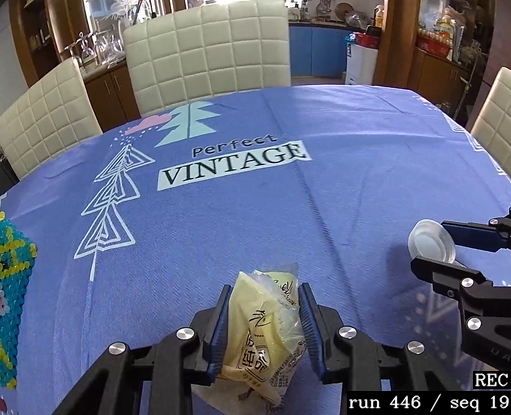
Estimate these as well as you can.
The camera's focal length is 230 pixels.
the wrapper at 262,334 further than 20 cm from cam no
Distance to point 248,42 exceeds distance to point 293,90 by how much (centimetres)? 6.2 cm
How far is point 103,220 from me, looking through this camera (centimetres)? 21.3 cm
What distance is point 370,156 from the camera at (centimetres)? 24.2 cm
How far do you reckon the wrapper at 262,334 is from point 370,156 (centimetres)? 23.0 cm
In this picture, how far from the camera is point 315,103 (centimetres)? 33.8 cm
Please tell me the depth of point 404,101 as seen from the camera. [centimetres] 36.0 cm
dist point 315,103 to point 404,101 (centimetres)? 20.9 cm
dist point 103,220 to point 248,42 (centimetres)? 48.5 cm
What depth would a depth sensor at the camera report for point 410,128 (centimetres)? 28.7 cm
